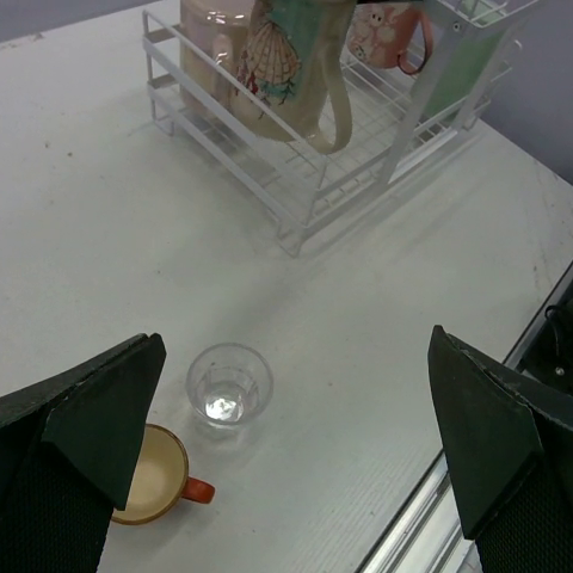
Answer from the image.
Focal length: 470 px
Image-space vertical direction of the cup relative to the rack at (x=306, y=188): up or down? Answer in JSON. -> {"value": "up"}
Would a 0.11 metres forward shift leave the gripper's fingertips short of the rack at (x=306, y=188)? Answer in JSON. -> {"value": true}
Determine whether a 0.1 metres forward translation of the gripper moves the fingertips beyond the point level with the cup. Answer in JSON. -> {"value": false}
